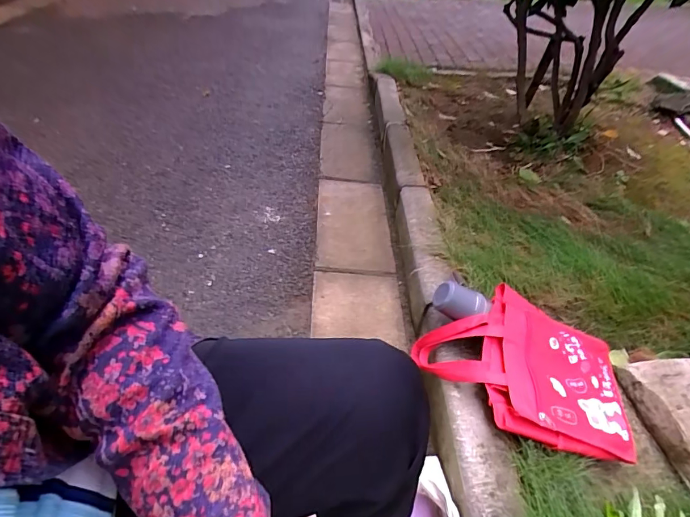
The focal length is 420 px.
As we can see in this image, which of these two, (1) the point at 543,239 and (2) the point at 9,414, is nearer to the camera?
(2) the point at 9,414

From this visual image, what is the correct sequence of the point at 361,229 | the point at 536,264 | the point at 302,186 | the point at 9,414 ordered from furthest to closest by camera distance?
the point at 302,186 > the point at 361,229 > the point at 536,264 > the point at 9,414

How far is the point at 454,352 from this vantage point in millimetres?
838

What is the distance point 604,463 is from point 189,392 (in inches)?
31.33

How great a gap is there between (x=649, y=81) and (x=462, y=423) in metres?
2.350

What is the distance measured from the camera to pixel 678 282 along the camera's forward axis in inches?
42.45

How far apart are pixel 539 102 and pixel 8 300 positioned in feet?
7.933

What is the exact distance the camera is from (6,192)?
0.674ft

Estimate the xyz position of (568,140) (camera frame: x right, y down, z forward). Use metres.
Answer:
(0.836, -0.442, 1.560)

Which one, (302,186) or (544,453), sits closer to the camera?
(544,453)

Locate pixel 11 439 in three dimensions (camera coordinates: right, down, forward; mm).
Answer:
(-149, 81, 187)

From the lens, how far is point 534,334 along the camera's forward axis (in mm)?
802

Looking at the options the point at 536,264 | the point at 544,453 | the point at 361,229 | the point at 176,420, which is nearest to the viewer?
the point at 176,420

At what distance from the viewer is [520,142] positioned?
159.3 cm

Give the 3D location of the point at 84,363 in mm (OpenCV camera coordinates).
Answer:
(-158, 64, 254)

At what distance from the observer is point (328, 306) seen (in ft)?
3.567

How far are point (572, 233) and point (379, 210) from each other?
581 mm

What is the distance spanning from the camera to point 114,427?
244 mm

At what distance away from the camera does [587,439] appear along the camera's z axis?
0.700 metres

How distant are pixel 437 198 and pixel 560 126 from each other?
0.730 m

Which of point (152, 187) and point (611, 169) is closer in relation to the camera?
point (152, 187)

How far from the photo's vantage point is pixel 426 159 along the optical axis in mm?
1438

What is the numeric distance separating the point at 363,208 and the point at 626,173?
40.26 inches
